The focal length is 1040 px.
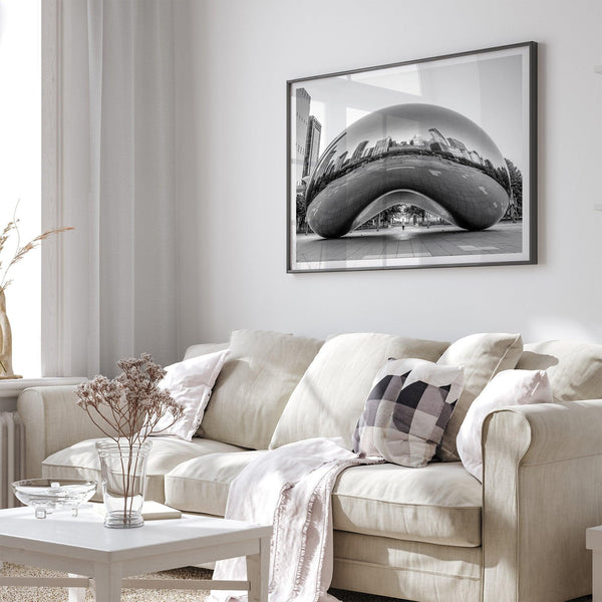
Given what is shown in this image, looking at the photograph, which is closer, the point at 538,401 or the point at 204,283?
the point at 538,401

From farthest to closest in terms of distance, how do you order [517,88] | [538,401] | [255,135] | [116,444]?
1. [255,135]
2. [517,88]
3. [538,401]
4. [116,444]

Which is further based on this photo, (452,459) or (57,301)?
(57,301)

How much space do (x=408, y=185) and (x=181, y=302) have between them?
4.83 feet

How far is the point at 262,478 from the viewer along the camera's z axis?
3.40 meters

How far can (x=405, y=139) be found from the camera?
441 cm

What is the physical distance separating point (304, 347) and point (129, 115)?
1.54 metres

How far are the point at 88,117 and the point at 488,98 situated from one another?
1.92m

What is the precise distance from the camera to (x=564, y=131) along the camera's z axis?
398cm

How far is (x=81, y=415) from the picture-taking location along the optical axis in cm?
427

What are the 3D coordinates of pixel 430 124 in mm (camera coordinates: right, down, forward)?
(544, -737, 4336)

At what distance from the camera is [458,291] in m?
4.26

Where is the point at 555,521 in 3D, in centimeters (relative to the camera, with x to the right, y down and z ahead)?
(75, 65, 307)

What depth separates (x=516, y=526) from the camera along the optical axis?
115 inches

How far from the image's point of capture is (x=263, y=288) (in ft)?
16.1

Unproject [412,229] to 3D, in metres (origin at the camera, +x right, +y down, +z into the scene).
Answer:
(0.47, -0.30, 4.38)

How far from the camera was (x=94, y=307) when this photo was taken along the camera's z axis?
4.85 metres

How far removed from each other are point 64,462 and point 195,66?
2237 millimetres

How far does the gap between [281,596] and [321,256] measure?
1847 millimetres

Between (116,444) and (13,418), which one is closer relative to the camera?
(116,444)

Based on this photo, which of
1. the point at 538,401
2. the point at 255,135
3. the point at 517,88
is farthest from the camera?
the point at 255,135

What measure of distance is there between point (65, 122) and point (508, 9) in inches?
81.6

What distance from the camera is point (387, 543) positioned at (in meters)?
3.17
